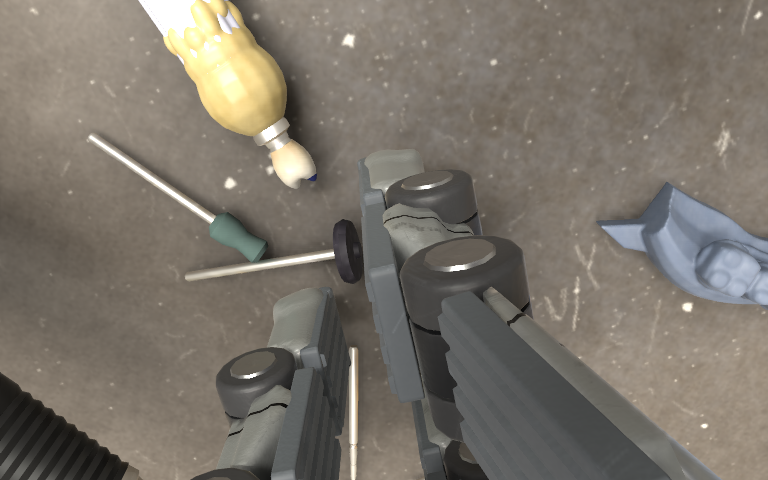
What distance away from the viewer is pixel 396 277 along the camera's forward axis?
3.50 inches

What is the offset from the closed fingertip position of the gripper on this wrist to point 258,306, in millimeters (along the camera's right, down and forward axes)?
(-28, -7, 35)

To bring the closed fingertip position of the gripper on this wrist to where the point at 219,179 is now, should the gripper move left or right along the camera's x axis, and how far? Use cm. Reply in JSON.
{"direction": "left", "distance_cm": 3.6}

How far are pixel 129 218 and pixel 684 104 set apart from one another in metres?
0.135

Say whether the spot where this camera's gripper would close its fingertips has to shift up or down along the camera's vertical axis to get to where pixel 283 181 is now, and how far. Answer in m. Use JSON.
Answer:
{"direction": "up", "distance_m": 0.037}

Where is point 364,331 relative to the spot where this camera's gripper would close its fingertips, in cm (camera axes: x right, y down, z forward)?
(-0.2, -0.1, 3.8)

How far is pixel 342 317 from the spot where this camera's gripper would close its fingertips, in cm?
3.7

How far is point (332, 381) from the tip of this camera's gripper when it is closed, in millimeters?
11

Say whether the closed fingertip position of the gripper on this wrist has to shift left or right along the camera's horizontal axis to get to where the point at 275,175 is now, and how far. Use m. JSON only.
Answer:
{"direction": "left", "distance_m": 0.022}

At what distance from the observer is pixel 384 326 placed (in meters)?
0.091

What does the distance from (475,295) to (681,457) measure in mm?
28

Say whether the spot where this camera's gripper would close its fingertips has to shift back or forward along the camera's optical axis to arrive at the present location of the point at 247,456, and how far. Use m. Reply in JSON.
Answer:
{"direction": "back", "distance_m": 0.040}

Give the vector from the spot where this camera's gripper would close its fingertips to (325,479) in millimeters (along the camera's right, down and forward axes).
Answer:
(-6, 14, -32)

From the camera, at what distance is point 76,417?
189mm

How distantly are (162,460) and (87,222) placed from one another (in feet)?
0.228

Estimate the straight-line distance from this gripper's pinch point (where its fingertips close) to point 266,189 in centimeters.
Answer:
5.1

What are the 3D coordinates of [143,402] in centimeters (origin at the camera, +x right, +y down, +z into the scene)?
(-6.4, 4.3, 18.8)

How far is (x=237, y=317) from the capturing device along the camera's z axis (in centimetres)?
18.1

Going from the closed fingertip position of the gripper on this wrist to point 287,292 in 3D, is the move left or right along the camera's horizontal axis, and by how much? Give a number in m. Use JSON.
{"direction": "left", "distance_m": 0.021}

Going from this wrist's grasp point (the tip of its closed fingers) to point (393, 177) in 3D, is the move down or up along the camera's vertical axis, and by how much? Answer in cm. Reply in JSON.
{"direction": "up", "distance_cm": 3.5}
